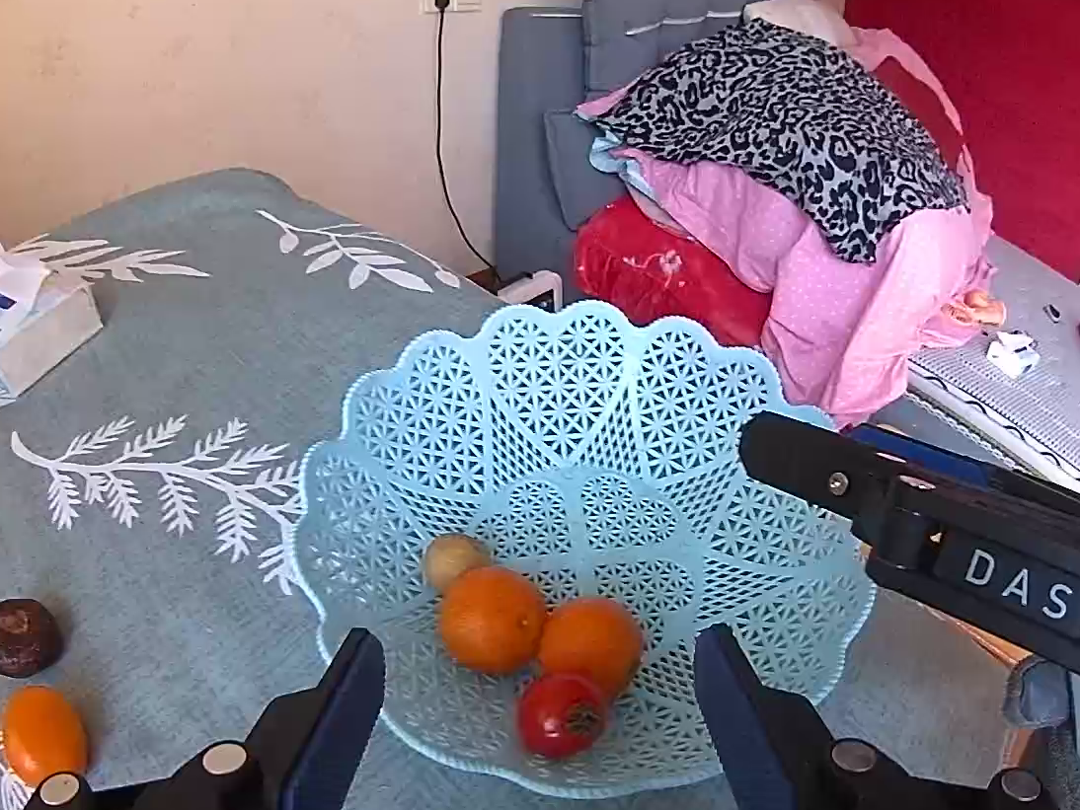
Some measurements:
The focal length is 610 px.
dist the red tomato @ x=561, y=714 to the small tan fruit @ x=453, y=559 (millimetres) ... 80
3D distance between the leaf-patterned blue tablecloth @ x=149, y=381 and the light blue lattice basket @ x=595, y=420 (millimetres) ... 276
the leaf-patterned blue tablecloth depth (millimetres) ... 323
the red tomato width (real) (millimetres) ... 28
